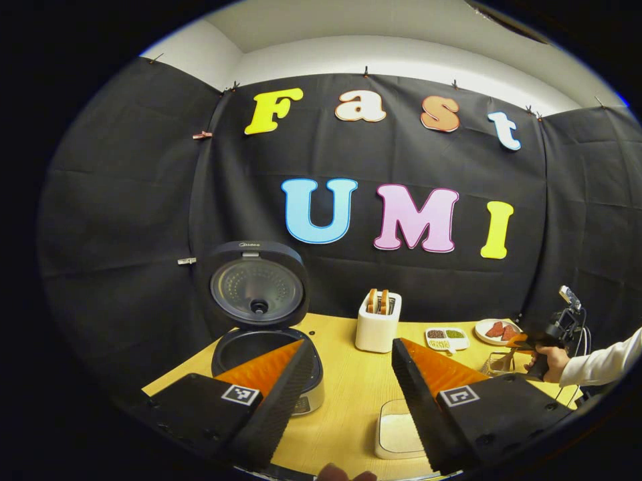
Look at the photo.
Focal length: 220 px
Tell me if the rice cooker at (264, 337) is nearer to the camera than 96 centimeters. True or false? True.
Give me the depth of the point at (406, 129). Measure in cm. About 80.9 centimeters.
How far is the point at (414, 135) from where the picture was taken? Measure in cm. About 80.0 centimeters.
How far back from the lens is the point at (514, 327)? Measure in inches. About 20.1 inches.
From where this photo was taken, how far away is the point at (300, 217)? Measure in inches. About 38.4 inches.
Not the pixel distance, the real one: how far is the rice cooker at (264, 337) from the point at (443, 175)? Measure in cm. About 93.0 centimeters.
